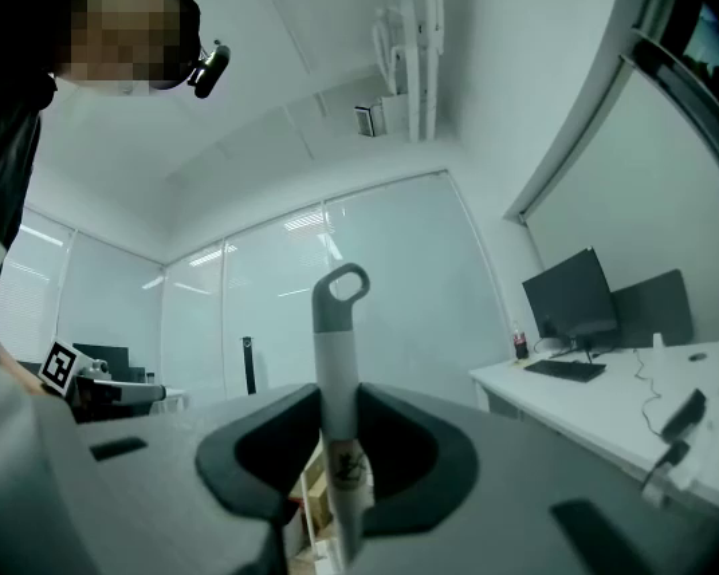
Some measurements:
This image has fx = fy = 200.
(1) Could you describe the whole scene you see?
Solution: A white room with large glass panels surrounds your gripper, which holds a pale, upright object with a grey looped tip. On the right is a white desk with a monitor, a keyboard and a bottle of dark drink. A person in dark clothing is partly visible at the left, near a device with a black-and-white square marker.
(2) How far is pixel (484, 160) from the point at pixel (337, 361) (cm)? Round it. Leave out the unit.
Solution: 197
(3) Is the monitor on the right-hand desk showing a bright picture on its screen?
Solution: No, its screen is dark.
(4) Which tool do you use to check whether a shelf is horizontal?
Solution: A spirit level
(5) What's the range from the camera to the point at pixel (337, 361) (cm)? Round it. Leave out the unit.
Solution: 9
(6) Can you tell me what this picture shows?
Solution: It shows a gripper's dark jaws holding a white and grey stick-like object with a loop at its end, in a bright office room.
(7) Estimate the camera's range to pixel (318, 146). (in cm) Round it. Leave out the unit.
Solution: 192
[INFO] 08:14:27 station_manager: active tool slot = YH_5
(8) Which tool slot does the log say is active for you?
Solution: YH_5
